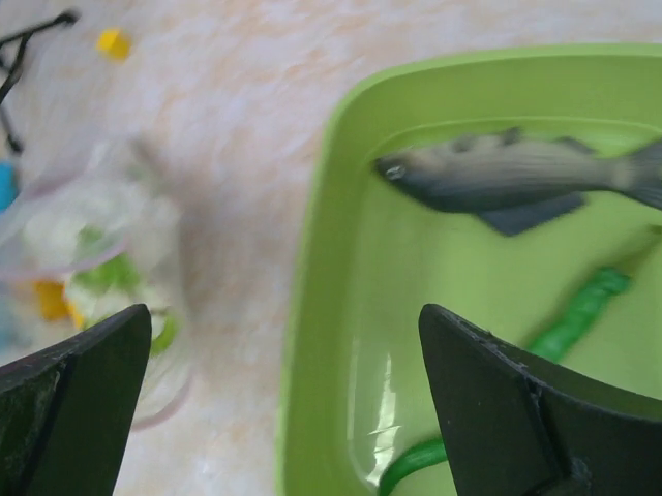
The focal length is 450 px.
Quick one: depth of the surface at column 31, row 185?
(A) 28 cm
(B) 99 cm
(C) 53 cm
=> C
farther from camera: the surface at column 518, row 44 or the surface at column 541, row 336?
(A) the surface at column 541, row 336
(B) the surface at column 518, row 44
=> B
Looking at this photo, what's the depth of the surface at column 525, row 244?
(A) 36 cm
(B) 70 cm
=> A
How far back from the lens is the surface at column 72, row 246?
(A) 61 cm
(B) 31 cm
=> B
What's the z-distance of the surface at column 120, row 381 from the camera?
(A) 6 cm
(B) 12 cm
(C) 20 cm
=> B
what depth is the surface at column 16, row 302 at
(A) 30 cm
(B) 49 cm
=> B
